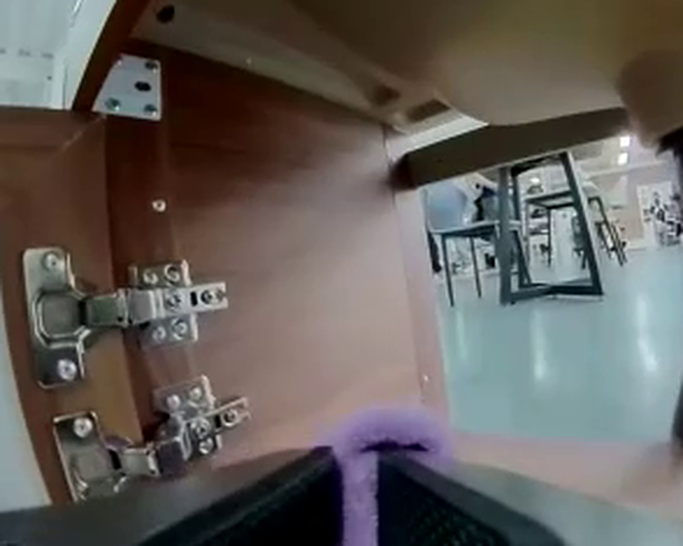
The spot at pixel <119, 266> and the spot at pixel <210, 231>: how much farther off is the second one in cm? No need to be exact. Use a full sentence.
Answer: From the camera, the spot at pixel <210, 231> is more distant than the spot at pixel <119, 266> by 5 centimeters.
the depth at the spot at pixel <193, 152> in cm? No need to be exact. Use a full sentence.
Answer: The z-distance from the camera to the spot at pixel <193, 152> is 22 centimeters.
How far is the spot at pixel <303, 268> from where the picture was taken in cm? No need to be exact. Use a full sentence.
Answer: From the viewpoint of this photo, the spot at pixel <303, 268> is 28 centimeters away.
What distance separates the spot at pixel <442, 212> from the camera in cm? No need to be exact. Use a full sentence.
Answer: From the lens, the spot at pixel <442, 212> is about 187 centimeters away.
how far between the spot at pixel <372, 256> and the spot at pixel <210, 231>
Answer in cm. No need to be exact. Use a full sentence.
Answer: The direct distance between the spot at pixel <372, 256> and the spot at pixel <210, 231> works out to 18 centimeters.
Find the depth of the spot at pixel <289, 342>. Answer in cm. No need to be exact. Use a full sentence.
Answer: In this image, the depth of the spot at pixel <289, 342> is roughly 26 centimeters.
How far off is the spot at pixel <372, 256> from whoever took this picture in cm? No need to be exact. Use a full sentence.
Answer: The range from the camera to the spot at pixel <372, 256> is 36 centimeters.
Tell me the distance between the spot at pixel <289, 342> and the spot at pixel <303, 268>. Answer in cm. No need to be exact. Use a full sentence.
Answer: From the spot at pixel <289, 342> to the spot at pixel <303, 268> it is 6 centimeters.
